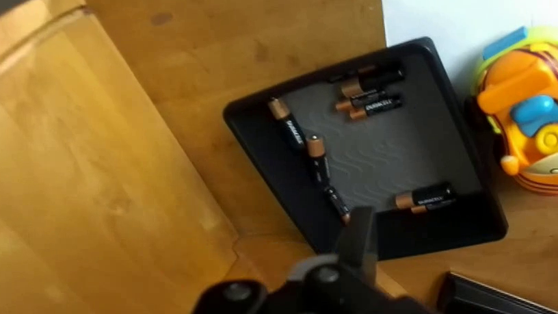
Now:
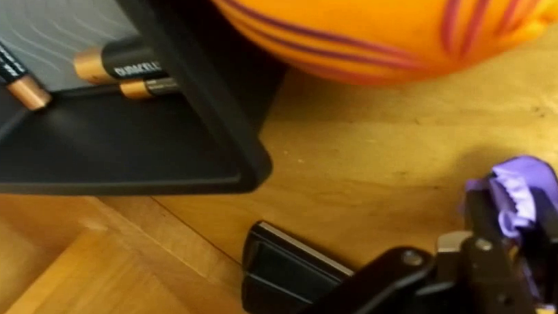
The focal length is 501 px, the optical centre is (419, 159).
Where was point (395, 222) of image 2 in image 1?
[527, 258]
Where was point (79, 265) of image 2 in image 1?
hidden
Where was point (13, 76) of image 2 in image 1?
[344, 210]
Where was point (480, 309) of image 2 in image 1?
on the gripper
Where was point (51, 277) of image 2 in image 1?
out of view
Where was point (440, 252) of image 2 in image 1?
on the gripper
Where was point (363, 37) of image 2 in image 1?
out of view
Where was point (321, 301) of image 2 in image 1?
on the gripper
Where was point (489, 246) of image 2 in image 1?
on the gripper
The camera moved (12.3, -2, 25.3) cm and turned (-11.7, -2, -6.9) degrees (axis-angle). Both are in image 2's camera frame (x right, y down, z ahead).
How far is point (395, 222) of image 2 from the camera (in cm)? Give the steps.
In image 1: (527, 258)
Lens distortion: small
Corrected for the turn = (527, 258) rotated by (11.7, 2, 6.9) degrees = (536, 168)
Parallax in x = 536 - 395 = 141 px
Pixels from centre = 536 - 419 = 117 px
Depth = (focal length × move right - pixels from centre × move ahead) / parallax = (501 × 12.3 - 117 × 25.3) / 141 = (6162.3 - 2960.1) / 141 = 3202.2 / 141 = 22.7 cm
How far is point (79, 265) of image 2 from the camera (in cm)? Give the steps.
In image 1: hidden, so can't triangulate
Estimated depth ≈ 27.8 cm
